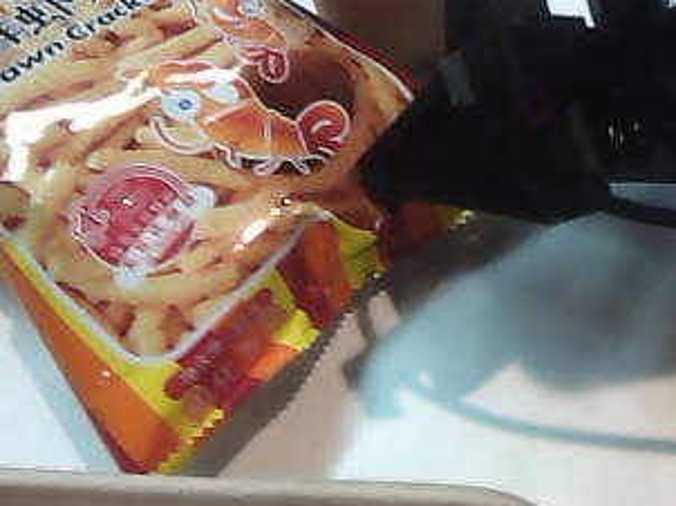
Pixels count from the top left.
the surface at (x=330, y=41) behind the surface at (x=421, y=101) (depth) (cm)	4.1
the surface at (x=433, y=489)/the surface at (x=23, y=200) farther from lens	surface at (x=23, y=200)
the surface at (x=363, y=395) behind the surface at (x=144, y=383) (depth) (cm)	4.2
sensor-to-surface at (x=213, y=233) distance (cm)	25.3
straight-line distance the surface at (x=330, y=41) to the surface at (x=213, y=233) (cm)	6.8
